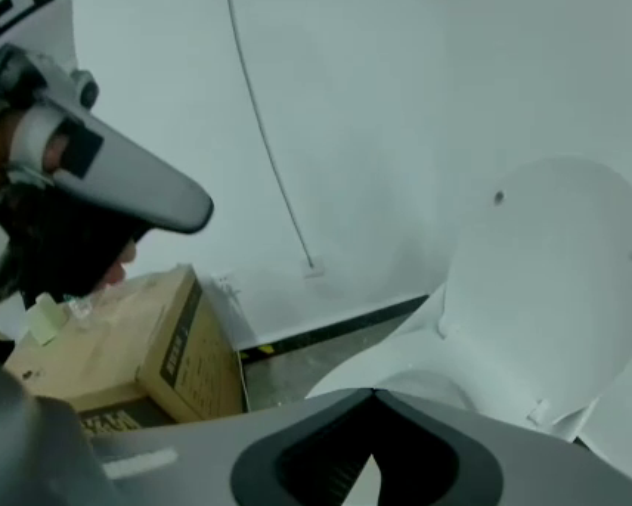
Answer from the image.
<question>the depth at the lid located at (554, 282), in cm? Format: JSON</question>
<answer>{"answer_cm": 20.8}</answer>
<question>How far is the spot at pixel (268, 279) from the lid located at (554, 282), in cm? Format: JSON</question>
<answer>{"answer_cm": 85.1}</answer>
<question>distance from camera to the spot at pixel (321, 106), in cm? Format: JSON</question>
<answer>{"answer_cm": 67.4}</answer>
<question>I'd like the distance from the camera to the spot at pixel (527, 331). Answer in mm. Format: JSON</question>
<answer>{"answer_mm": 241}</answer>
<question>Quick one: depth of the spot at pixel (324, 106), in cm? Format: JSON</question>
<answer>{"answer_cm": 67.4}</answer>
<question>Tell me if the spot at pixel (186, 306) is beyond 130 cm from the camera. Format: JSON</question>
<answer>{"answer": false}</answer>
